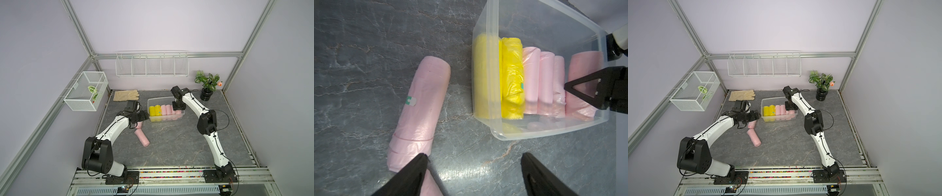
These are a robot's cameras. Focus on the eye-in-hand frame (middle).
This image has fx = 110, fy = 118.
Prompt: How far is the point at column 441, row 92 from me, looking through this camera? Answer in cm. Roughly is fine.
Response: 16 centimeters.

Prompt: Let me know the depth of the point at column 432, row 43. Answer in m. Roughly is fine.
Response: 0.19 meters.

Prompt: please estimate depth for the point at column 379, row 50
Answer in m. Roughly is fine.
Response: 0.16 meters.

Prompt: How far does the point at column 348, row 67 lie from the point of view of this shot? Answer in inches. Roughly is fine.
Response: 6 inches.

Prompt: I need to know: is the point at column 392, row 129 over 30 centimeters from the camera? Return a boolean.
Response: False

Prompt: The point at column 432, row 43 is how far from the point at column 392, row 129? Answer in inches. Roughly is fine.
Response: 6 inches.

